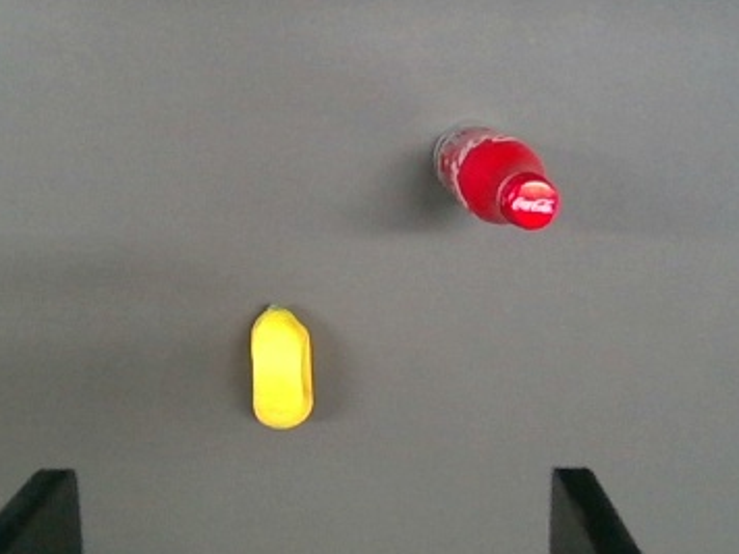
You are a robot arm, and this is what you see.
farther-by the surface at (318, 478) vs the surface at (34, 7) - 0.109 meters
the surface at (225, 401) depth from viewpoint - 0.638 meters
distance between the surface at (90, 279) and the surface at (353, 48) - 0.255 meters
